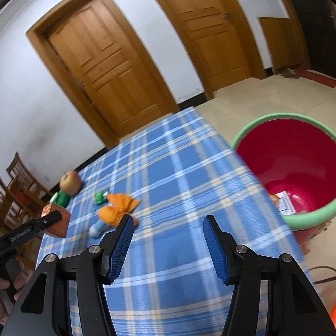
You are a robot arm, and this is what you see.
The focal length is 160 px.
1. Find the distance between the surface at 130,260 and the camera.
18.7 centimetres
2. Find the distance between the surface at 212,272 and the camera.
13.5 centimetres
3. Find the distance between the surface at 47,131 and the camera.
153.2 centimetres
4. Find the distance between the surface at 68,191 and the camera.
38.2 centimetres
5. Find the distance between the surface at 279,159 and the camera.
32.7 centimetres
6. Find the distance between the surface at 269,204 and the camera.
15.6 centimetres
